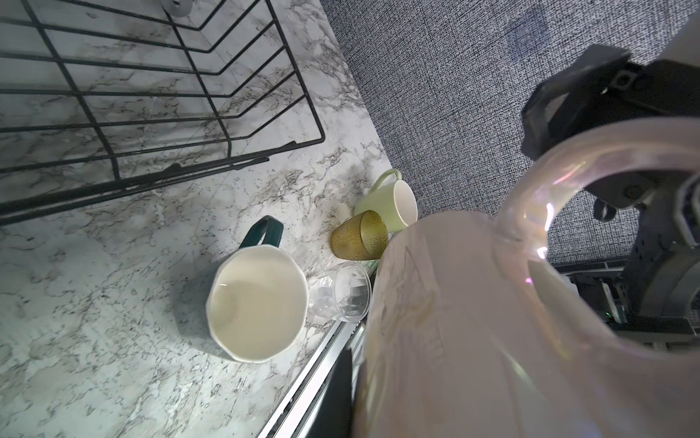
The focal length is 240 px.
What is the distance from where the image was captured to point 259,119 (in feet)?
1.180

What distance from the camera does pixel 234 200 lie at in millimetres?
305

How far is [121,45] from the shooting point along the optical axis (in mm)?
249

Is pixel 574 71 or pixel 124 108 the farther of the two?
pixel 124 108

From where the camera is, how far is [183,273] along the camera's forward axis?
0.248 metres

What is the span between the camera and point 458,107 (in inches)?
22.92

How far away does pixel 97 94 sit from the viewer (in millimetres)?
225

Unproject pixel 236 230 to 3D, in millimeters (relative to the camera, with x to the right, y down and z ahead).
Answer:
(-152, 6, 299)

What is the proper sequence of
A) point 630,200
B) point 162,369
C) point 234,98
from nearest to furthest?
1. point 630,200
2. point 162,369
3. point 234,98

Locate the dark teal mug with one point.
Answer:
(257, 303)

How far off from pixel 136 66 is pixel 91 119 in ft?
0.243

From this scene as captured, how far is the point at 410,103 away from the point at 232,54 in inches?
16.68

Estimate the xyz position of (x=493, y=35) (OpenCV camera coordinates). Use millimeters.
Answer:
(270, -359, 496)

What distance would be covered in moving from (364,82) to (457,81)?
9.38 inches

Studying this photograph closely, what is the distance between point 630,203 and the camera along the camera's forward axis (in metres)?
0.145

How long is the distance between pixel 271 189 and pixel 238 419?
25.6 cm

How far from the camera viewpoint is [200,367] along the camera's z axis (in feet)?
0.794

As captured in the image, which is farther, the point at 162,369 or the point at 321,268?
the point at 321,268
